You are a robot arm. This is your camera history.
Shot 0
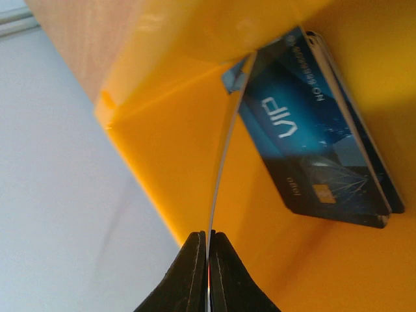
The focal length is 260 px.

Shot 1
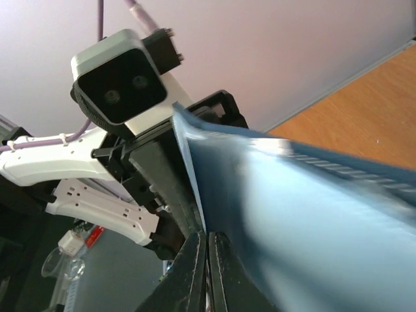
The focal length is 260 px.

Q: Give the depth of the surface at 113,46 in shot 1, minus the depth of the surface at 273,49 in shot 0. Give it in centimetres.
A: 3.3
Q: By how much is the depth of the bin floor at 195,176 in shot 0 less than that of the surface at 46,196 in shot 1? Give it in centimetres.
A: 28.4
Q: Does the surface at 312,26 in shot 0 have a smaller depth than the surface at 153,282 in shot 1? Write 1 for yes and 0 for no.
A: 1
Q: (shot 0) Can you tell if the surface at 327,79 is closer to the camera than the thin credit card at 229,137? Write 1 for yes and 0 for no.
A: 1
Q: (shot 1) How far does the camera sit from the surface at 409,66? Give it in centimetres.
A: 58.1
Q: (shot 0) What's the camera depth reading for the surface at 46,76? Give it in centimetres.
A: 48.1
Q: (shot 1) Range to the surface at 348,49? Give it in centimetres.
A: 66.7
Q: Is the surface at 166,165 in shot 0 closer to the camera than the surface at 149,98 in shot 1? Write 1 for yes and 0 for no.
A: 1
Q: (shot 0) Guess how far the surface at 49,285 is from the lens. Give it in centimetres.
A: 43.3
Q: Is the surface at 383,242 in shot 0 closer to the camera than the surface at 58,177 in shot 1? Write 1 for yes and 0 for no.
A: 1
